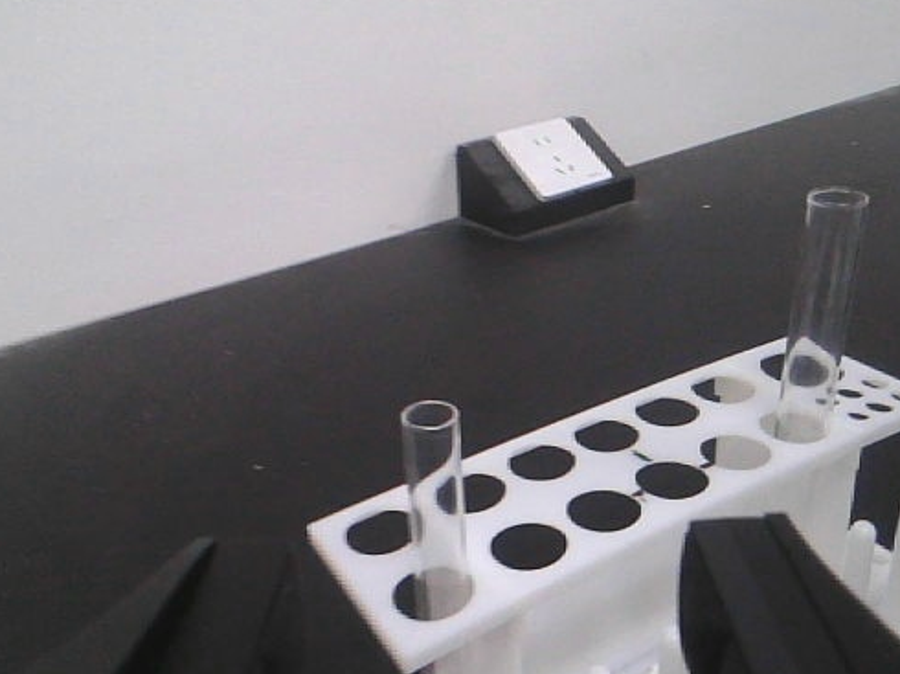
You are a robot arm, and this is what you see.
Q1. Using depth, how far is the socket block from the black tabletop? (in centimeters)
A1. Close to 40.8 cm.

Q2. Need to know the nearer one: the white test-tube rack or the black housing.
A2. Closer: the white test-tube rack

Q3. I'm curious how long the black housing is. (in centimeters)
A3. I'd guess 15.4 cm.

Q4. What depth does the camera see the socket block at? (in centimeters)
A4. 81.7 cm from the camera.

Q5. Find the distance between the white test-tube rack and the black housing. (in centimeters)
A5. roughly 56.0 cm

